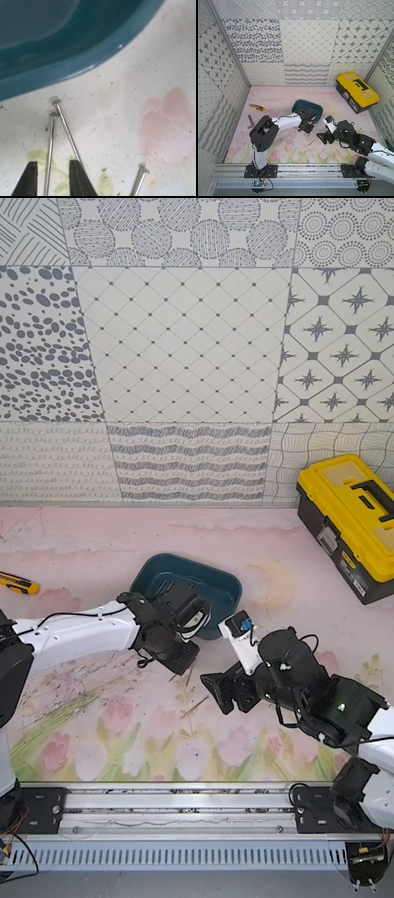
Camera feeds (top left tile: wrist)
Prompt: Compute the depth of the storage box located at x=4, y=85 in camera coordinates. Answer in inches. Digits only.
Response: 1.4

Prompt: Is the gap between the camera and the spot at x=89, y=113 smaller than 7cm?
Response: No.

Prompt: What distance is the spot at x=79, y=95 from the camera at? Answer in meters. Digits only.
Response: 0.116

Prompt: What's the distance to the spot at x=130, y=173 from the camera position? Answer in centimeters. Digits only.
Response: 15.1

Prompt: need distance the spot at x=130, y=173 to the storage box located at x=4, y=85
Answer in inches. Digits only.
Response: 5.5

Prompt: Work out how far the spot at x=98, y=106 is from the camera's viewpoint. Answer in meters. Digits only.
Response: 0.125

